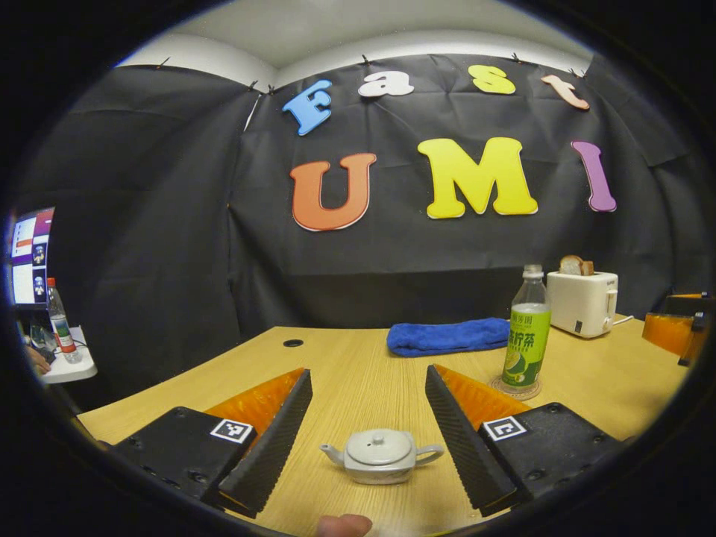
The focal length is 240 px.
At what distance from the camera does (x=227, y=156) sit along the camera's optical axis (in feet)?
2.598

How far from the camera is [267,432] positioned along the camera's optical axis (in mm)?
68

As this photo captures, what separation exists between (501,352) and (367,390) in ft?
0.930

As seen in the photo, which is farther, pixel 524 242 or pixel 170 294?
pixel 170 294

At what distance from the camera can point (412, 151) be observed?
2.123 ft

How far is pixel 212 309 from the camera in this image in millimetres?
736

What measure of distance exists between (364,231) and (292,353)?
428 millimetres

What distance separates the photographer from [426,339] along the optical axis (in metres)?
0.477

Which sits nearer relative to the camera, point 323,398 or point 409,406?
point 409,406

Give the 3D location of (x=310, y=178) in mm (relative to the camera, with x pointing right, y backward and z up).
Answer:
(-166, -761, 353)

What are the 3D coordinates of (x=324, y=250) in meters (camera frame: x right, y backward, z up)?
(-0.102, -0.724, 0.064)

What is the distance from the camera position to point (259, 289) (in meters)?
0.802

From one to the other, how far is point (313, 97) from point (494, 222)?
95.4cm

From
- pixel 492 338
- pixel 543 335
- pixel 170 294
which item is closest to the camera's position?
pixel 543 335

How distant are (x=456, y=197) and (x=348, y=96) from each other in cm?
66.4

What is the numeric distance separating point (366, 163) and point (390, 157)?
0.265 ft

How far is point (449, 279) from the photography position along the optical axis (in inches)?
23.86

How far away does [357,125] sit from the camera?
0.718m

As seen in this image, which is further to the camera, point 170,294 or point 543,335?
point 170,294

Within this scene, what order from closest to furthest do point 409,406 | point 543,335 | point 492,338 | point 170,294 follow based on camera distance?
point 543,335, point 409,406, point 492,338, point 170,294

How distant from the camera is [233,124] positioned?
0.793 m

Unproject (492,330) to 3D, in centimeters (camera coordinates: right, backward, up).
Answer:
(29.9, -45.2, -15.7)

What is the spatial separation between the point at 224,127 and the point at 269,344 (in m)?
1.031
